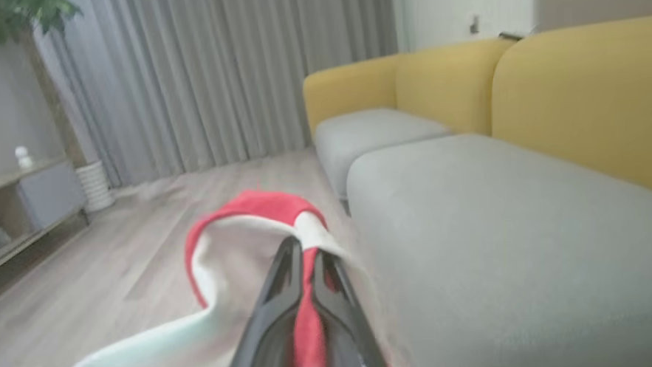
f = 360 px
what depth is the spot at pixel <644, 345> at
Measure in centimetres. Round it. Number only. 48
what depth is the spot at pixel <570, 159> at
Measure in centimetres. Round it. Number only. 109
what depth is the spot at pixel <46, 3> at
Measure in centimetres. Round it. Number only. 233
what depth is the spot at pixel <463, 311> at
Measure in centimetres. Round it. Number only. 55
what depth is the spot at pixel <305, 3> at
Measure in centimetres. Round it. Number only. 328
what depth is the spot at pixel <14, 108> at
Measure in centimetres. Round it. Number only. 240
